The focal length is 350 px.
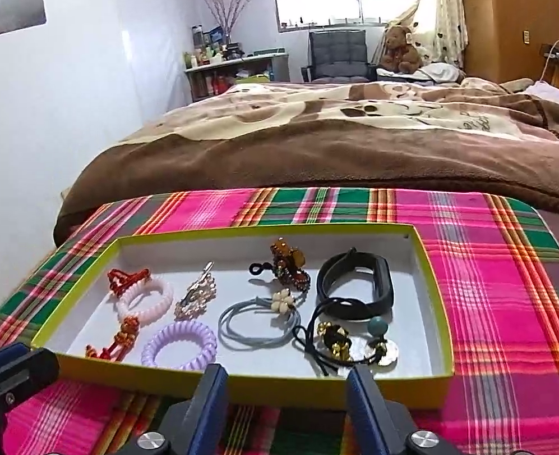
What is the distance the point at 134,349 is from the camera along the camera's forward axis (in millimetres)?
226

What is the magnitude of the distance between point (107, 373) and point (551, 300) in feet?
1.093

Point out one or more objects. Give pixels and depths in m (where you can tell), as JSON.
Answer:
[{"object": "purple spiral hair tie", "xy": [179, 351]}, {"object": "black band", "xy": [357, 278]}, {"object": "shallow yellow-rimmed tray", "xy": [265, 232], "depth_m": 0.295}]

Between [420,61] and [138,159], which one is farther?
[420,61]

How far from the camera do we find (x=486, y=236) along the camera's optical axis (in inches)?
11.68

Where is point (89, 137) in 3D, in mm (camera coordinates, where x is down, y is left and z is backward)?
(-529, 1024, -1649)

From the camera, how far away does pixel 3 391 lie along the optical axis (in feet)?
0.312

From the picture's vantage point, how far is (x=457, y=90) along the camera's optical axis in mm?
1175

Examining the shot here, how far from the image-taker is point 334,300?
22.6cm

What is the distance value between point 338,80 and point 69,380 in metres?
2.489

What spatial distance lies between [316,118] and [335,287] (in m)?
0.791

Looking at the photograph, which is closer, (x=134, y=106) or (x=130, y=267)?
(x=130, y=267)

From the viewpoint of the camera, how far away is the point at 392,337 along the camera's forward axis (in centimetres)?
20.9

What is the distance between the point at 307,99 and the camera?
1.278 meters

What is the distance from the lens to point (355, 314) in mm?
220

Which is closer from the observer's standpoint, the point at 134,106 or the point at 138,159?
the point at 138,159

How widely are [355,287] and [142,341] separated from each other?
167mm

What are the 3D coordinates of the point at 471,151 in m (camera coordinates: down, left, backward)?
(-0.189, -0.431, -0.690)
